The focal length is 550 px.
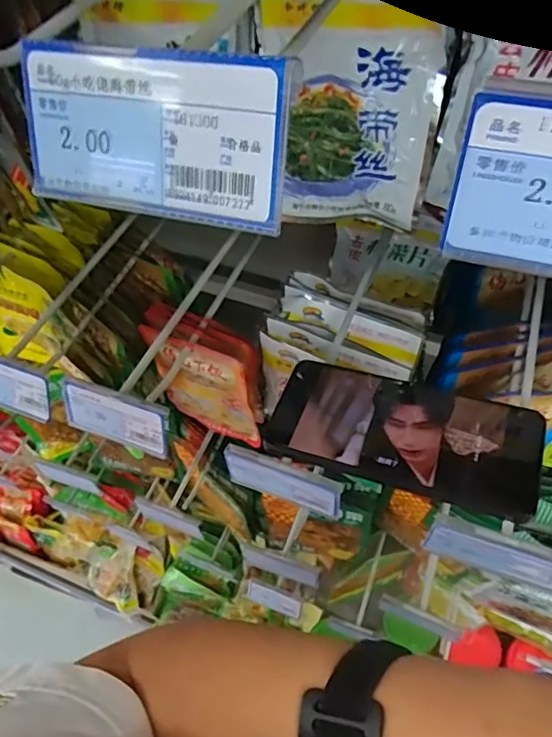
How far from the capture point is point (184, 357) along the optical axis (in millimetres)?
461

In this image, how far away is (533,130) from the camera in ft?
0.357

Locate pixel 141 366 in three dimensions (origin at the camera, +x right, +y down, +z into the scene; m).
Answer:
(-0.098, -0.001, 0.397)

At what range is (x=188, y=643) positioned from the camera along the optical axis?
271mm

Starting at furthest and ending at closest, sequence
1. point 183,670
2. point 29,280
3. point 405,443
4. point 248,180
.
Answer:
point 29,280 > point 405,443 > point 183,670 > point 248,180

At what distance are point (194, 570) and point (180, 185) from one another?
1.059 m

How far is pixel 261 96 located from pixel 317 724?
23.5 centimetres

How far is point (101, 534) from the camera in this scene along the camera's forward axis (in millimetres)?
998

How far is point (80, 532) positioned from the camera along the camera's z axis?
1.023m

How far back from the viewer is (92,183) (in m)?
0.161

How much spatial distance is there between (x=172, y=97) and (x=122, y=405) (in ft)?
0.854

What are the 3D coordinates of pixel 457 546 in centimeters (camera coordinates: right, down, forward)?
(10.5, 10.3, 31.8)

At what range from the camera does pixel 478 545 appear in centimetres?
31.1

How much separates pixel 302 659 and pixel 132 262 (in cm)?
40.1

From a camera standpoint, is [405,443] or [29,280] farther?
[29,280]

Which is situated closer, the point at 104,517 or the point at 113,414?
the point at 113,414

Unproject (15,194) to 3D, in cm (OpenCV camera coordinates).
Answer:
(-17.1, -11.4, 36.0)

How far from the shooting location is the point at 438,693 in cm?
21.7

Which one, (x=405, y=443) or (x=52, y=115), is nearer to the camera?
(x=52, y=115)

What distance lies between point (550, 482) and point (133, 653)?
1.803ft

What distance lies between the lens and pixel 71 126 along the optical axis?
0.155 metres

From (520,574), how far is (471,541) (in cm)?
3.6

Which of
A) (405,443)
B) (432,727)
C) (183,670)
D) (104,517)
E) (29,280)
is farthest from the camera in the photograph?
(104,517)
